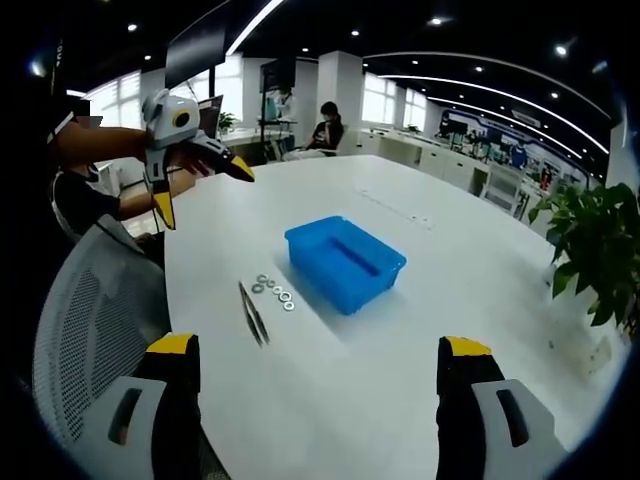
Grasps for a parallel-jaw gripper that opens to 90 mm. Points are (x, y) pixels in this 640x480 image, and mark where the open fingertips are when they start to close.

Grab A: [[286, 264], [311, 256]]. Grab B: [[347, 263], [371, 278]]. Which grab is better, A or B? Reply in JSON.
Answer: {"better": "A", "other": "misses"}

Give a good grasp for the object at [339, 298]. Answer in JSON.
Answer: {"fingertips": [[364, 280], [384, 305]]}

